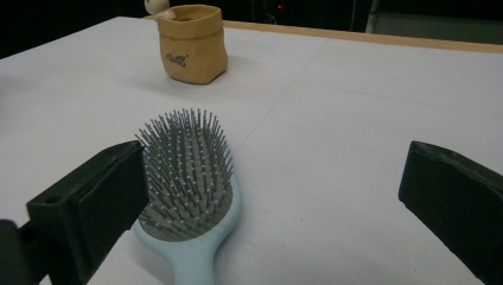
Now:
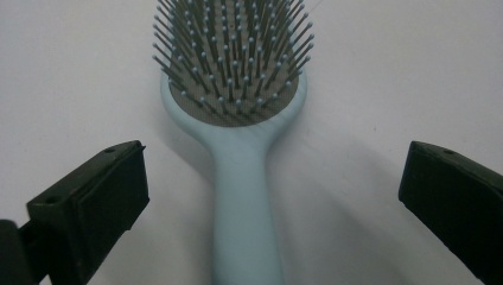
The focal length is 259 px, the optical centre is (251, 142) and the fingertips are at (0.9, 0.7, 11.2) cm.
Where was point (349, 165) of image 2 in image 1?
[284, 253]
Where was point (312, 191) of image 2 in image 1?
[257, 282]
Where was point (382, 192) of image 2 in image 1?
[313, 271]
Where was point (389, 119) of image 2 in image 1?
[312, 208]
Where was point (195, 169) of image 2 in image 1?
[159, 279]
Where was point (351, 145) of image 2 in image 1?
[284, 236]
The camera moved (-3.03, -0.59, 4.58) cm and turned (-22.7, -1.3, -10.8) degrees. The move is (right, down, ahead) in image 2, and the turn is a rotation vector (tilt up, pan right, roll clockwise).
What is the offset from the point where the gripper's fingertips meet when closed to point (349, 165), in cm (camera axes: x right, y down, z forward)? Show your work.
Match in image 1: (284, 253)
Lens distortion: small
Corrected for the turn = (284, 253) rotated by (22.7, 1.3, 10.8) degrees = (277, 149)
Shift in x = 277 - 349 = -72 px
Pixels from centre = 277 - 251 = 26 px
Depth = (focal length * move right - pixels from centre * move ahead) / shift = (259 * (-3.03) - 26 * 4.58) / (-72) = (-784.77 - 119.08) / (-72) = -903.85 / (-72) = 12.6 cm
Right of the camera = (x - centre x) * depth / focal length = (349 - 251) * 12.6 / 259 = 4.8 cm
Down from the camera = (y - centre y) * depth / focal length = (165 - 142) * 12.6 / 259 = 1.1 cm
From the fingertips = (right, down, depth) - fingertips = (4.8, 1.1, 12.6) - (0.9, 0.7, 11.2) = (3.9, 0.4, 1.4) cm
Would the fingertips close on that exact spot? maybe
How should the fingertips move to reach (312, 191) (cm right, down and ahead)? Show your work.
Match in image 1: (257, 282)
Lens distortion: small
Corrected for the turn = (257, 282) rotated by (22.7, 1.3, 10.8) degrees = (248, 168)
Shift in x = 248 - 312 = -64 px
Pixels from centre = 248 - 251 = -3 px
Depth = (focal length * move right - pixels from centre * move ahead) / shift = (259 * (-3.03) - (-3) * 4.58) / (-64) = (-784.77 - (-13.74)) / (-64) = -771.03 / (-64) = 12.0 cm
Right of the camera = (x - centre x) * depth / focal length = (312 - 251) * 12.0 / 259 = 2.8 cm
Down from the camera = (y - centre y) * depth / focal length = (191 - 142) * 12.0 / 259 = 2.3 cm
From the fingertips = (right, down, depth) - fingertips = (2.8, 2.3, 12.0) - (0.9, 0.7, 11.2) = (1.9, 1.6, 0.8) cm
Would the fingertips close on that exact spot? maybe
